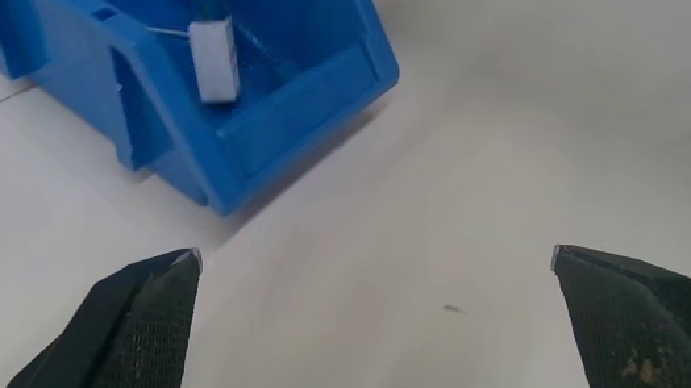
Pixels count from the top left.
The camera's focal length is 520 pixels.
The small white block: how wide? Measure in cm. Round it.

2

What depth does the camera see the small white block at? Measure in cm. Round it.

24

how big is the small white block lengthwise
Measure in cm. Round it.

4

